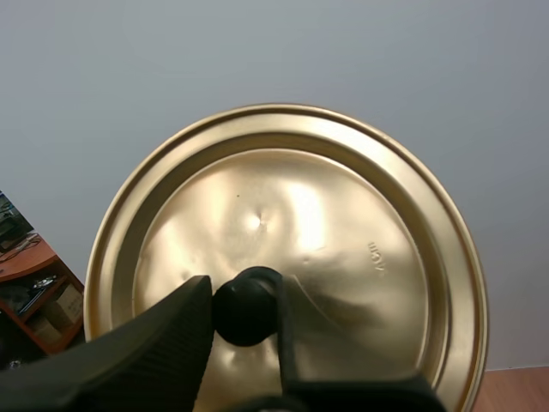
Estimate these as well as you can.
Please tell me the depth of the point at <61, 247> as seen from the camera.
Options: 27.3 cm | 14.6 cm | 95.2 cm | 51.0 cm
51.0 cm
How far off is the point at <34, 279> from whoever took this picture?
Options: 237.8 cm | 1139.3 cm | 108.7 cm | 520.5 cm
237.8 cm
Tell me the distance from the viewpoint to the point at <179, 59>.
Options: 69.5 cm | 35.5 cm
35.5 cm
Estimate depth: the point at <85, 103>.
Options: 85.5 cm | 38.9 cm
38.9 cm
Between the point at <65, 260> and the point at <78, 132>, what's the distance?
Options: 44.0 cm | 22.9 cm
22.9 cm
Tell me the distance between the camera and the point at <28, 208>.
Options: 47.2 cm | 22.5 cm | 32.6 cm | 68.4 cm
47.2 cm
